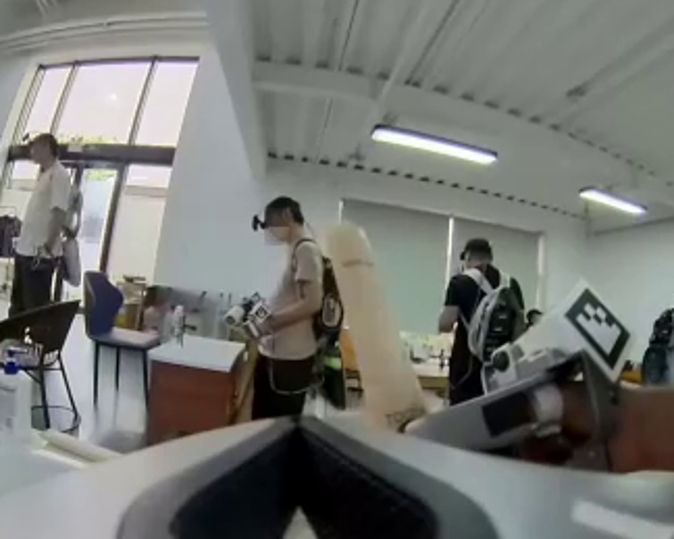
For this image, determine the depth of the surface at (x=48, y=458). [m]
0.39
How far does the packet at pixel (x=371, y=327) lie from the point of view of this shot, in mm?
227
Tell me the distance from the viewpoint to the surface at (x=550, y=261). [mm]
4924
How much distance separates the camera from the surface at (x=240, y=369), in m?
1.72
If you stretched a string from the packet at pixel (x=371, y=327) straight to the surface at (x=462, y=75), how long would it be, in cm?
266
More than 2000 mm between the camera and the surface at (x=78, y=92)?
yes
